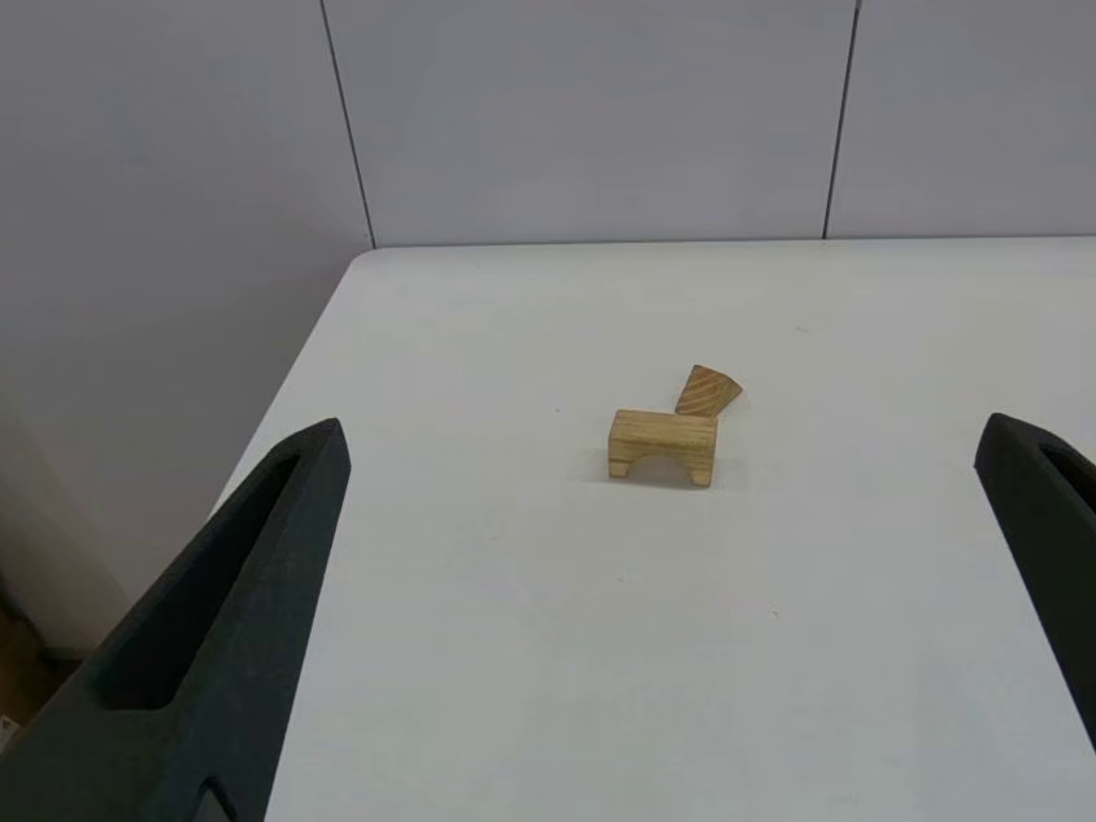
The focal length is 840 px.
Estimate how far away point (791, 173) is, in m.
0.690
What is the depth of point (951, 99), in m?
0.651
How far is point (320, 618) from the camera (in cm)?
41.6
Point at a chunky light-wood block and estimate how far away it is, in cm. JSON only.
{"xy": [649, 433], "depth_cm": 47.9}
